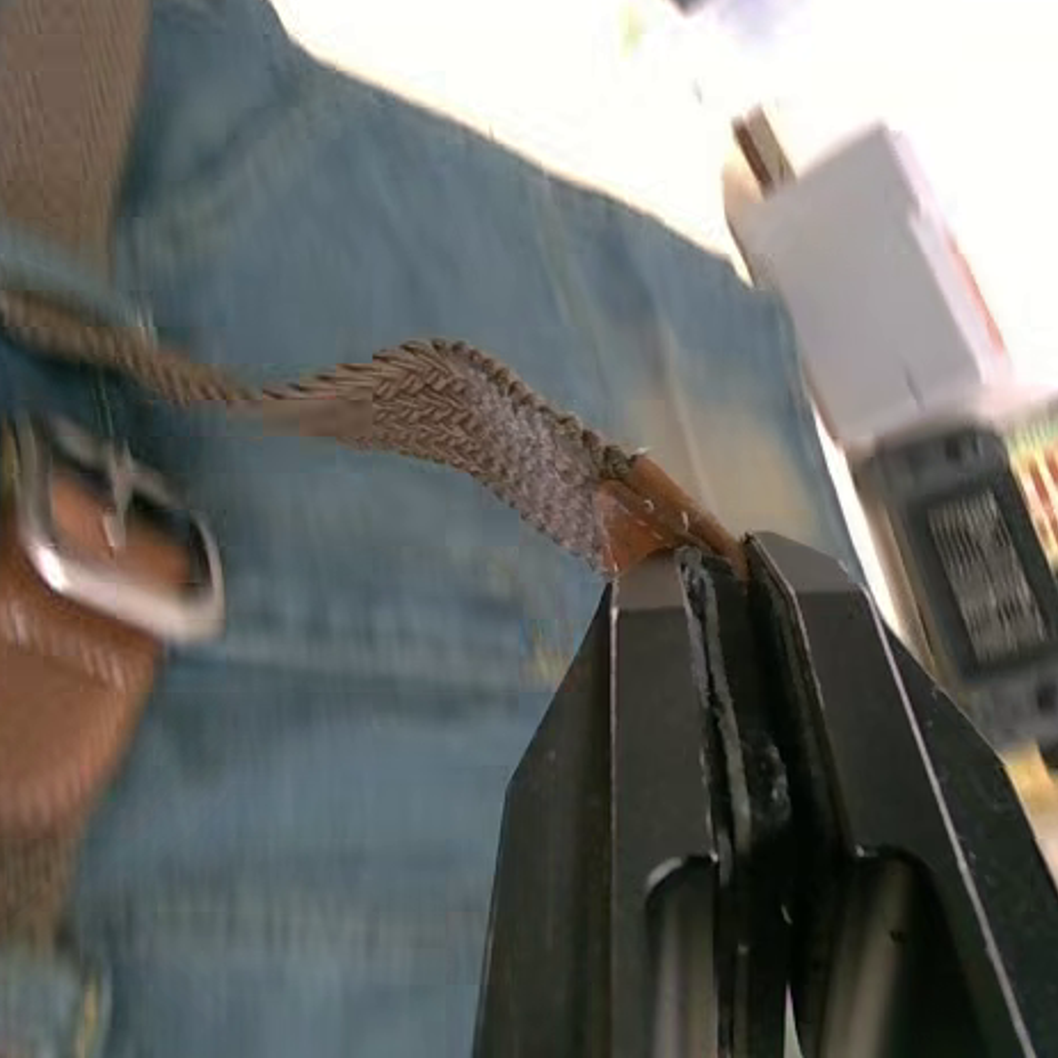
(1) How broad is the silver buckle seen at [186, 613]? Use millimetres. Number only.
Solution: 42
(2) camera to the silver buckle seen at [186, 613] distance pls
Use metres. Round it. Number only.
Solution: 0.17
